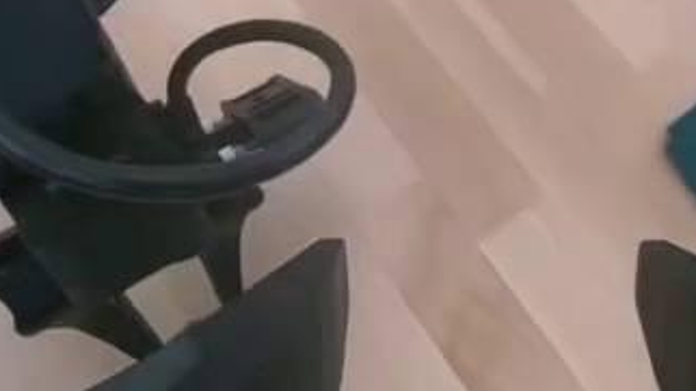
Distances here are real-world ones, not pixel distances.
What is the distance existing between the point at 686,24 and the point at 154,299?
1.120 feet

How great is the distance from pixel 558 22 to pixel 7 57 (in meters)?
0.317

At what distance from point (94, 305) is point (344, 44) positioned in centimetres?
23.0

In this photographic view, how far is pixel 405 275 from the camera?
36.9 centimetres

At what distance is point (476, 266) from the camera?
367 mm

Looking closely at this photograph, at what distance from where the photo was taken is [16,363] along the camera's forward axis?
372 millimetres

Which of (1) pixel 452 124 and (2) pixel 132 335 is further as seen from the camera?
(1) pixel 452 124

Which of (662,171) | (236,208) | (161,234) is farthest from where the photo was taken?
(662,171)

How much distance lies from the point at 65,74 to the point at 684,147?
312 mm

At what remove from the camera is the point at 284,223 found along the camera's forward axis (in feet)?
1.263

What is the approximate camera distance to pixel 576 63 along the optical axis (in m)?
0.401

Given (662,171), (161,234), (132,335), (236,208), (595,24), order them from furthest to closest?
1. (595,24)
2. (662,171)
3. (132,335)
4. (236,208)
5. (161,234)

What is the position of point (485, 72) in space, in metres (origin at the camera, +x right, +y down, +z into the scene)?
(0.081, -0.072, 0.405)

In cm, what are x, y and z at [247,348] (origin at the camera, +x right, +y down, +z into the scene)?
(-1.0, 1.5, 7.2)

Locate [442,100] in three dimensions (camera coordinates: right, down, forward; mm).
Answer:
(55, -55, 402)

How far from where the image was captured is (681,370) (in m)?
0.089

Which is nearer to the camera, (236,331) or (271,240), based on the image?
(236,331)

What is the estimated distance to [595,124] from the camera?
387mm

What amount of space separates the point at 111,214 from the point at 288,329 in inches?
6.54

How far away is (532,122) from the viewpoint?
1.284ft

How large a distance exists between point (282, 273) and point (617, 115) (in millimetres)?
342

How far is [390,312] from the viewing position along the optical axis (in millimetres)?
364

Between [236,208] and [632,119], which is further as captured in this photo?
[632,119]
